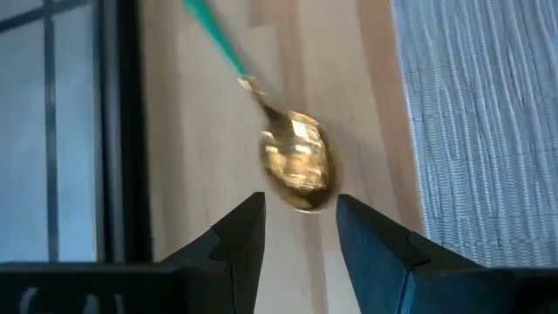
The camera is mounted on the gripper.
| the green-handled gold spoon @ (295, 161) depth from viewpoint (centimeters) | 12.7 |
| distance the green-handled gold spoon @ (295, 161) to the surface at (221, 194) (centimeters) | 4.4 |
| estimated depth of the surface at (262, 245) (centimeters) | 9.3 |
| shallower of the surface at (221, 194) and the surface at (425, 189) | surface at (425, 189) |
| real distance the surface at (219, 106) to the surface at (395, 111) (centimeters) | 8.6 |
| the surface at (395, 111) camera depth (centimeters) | 12.2 |
